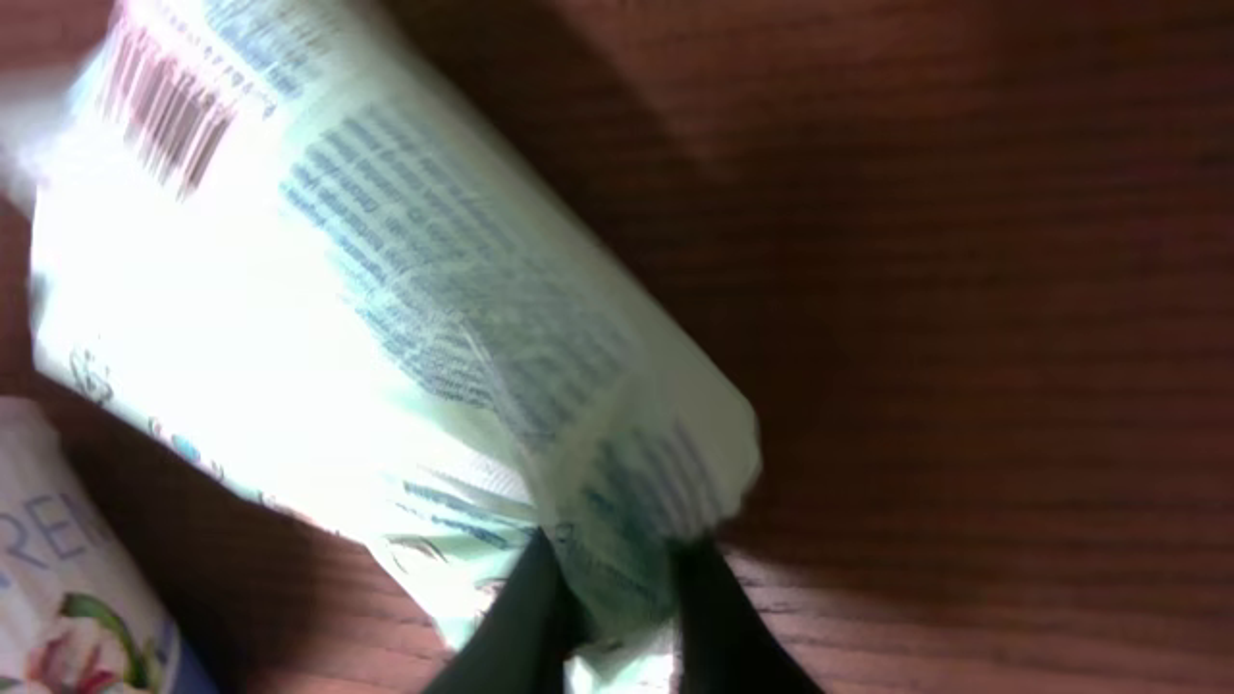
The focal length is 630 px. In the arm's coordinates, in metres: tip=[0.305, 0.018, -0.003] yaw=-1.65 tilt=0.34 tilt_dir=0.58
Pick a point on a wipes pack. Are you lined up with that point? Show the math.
Wipes pack: at (332, 299)
Where the gripper would land: (609, 573)
Gap right in the image ≈ -0.040 m
Gap up in the image ≈ 0.041 m
Image right, in the arm's axes = (cos(yaw), sin(yaw)) = (cos(-1.65), sin(-1.65)) = (-0.079, -0.997)
Image up, in the arm's axes = (-sin(yaw), cos(yaw)) = (0.997, -0.079)
Move = gap right × image right + gap up × image up = -0.040 × (-0.079, -0.997) + 0.041 × (0.997, -0.079) = (0.044, 0.037) m
Target = tip + move = (0.305, 0.018) + (0.044, 0.037) = (0.349, 0.055) m
Length of the move = √(0.044² + 0.037²) = 0.057 m
Lined up (within 0.02 m)? 0.057 ≥ 0.02, so no
